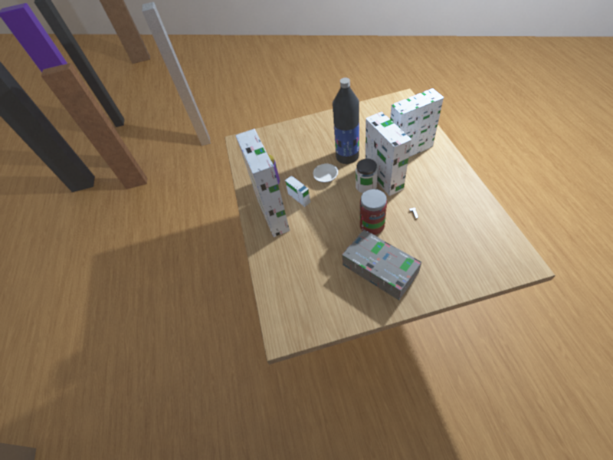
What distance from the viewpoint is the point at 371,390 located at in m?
1.451

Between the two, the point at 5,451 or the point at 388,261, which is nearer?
the point at 388,261

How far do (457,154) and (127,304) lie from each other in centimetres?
163.9

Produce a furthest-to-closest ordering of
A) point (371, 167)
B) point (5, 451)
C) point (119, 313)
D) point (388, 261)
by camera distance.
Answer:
point (119, 313)
point (5, 451)
point (371, 167)
point (388, 261)

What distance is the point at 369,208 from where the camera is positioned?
1.051m

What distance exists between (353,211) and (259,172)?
38.9cm

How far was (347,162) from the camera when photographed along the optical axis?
4.409 ft

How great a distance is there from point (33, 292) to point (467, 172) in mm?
2156

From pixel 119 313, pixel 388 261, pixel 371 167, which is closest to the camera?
pixel 388 261

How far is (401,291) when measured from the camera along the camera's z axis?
3.208 feet

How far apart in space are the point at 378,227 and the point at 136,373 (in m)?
1.250

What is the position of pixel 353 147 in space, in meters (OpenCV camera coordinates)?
(0.167, -0.291, 1.294)

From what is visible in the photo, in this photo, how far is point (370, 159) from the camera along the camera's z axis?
1.206m

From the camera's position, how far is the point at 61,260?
202.4 cm

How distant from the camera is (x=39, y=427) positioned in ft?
4.970

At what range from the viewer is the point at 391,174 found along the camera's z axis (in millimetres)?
1160

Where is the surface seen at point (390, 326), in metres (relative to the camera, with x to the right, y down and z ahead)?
(0.228, 0.263, 0.993)

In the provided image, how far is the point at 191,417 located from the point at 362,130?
4.382 ft

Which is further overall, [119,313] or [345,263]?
[119,313]

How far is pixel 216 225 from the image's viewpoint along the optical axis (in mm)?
2041

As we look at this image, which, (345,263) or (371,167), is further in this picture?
(371,167)

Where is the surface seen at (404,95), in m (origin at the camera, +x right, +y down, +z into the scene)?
(0.415, -0.571, 1.554)

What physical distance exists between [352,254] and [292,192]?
342mm
